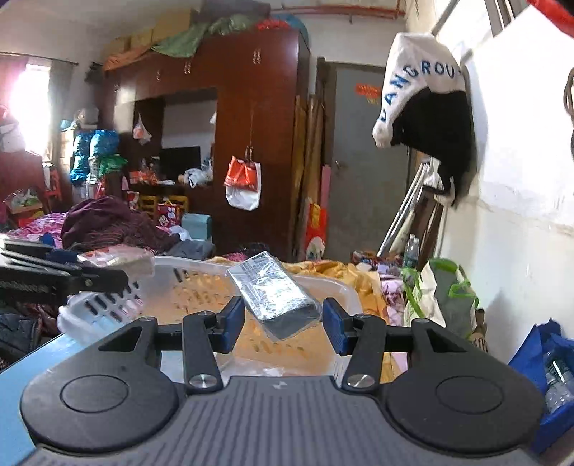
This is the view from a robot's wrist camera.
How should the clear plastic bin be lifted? Hold it firmly by opposite sides and keep it level so nothing inside spills.
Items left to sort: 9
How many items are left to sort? There are 9 items left to sort.
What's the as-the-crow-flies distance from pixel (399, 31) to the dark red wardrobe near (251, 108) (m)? 1.89
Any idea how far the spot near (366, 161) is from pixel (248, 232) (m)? 1.30
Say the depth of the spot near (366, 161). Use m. 2.38
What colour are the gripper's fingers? Black
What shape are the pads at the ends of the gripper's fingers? Rounded, like discs
